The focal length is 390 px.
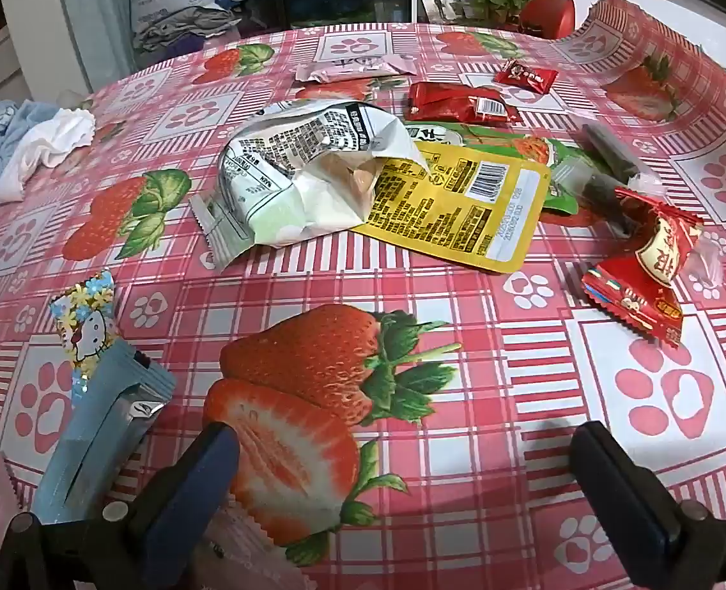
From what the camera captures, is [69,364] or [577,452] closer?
[577,452]

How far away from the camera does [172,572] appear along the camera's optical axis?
62 mm

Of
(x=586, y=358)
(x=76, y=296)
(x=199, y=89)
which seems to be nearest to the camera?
(x=586, y=358)

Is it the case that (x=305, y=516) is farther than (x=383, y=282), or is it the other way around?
(x=383, y=282)

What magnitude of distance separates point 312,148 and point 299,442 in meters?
0.106

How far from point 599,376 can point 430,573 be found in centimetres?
8.5

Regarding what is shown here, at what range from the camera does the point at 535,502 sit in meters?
0.093

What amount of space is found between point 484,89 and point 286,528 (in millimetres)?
261

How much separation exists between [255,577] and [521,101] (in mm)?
305

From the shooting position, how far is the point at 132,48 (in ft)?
3.076

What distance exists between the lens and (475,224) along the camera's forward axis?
0.157m

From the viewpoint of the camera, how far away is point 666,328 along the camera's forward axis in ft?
0.379

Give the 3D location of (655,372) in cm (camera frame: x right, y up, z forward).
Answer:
(10.6, -2.7, 11.2)

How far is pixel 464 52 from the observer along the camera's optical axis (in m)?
0.316

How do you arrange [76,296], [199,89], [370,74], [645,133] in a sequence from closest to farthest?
[76,296], [645,133], [370,74], [199,89]

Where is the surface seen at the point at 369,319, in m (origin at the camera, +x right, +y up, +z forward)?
(0.002, -0.009, 0.138)

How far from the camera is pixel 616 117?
22.8cm

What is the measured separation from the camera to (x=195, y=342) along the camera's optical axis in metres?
0.138

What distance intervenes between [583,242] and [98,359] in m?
0.208

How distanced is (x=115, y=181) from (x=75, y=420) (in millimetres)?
185

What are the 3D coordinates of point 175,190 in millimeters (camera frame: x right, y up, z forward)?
(-109, 60, 204)

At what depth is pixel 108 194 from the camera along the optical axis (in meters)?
0.216
